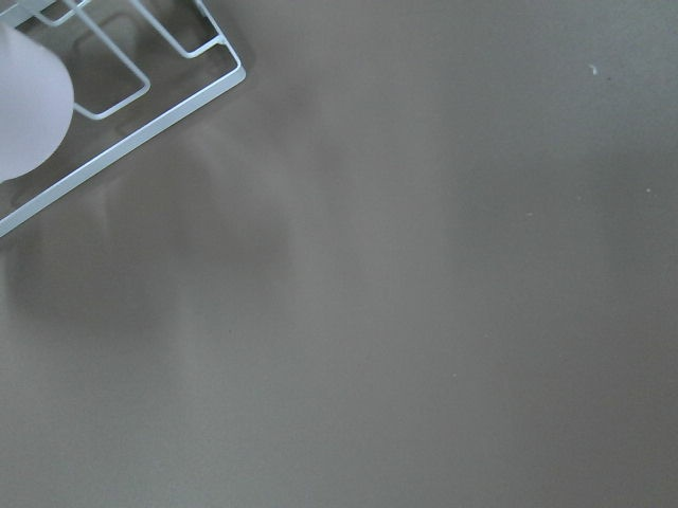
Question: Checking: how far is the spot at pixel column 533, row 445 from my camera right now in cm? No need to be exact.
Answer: About 29 cm.

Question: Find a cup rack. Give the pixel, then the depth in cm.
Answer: column 117, row 118, 33 cm

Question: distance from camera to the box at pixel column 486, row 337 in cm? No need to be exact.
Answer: No box in view, so I can't say.

